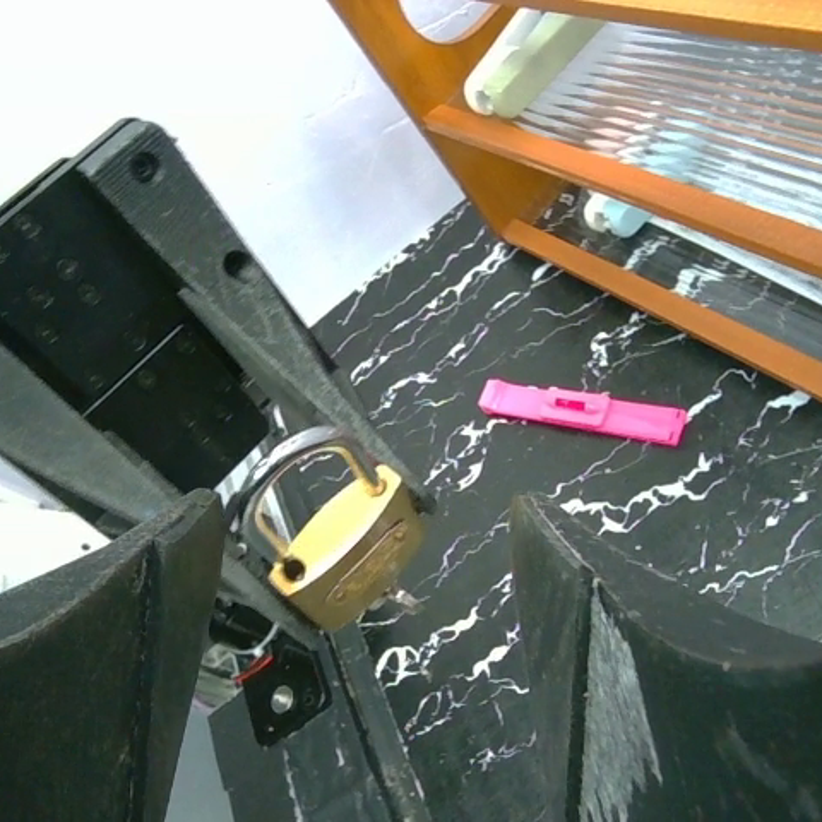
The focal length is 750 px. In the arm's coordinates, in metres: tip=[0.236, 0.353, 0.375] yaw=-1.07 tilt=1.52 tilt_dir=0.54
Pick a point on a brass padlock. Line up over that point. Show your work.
Brass padlock: at (343, 560)
Spot straight below the gripper: (734, 782)
Gap right in the image ≈ -0.016 m
Gap up in the image ≈ -0.002 m
Image right, in the arm's axes = (cos(yaw), sin(yaw)) = (cos(-1.07), sin(-1.07)) = (0.480, -0.877)
Image up, in the arm's axes = (-sin(yaw), cos(yaw)) = (0.877, 0.480)
Move = gap right × image right + gap up × image up = -0.016 × (0.480, -0.877) + (-0.002) × (0.877, 0.480) = (-0.009, 0.013) m
Target = tip + move = (0.236, 0.353) + (-0.009, 0.013) = (0.227, 0.366) m
Length of the move = √((-0.009)² + 0.013²) = 0.016 m
Already lined up (within 0.02 m)? 0.016 < 0.02, so yes
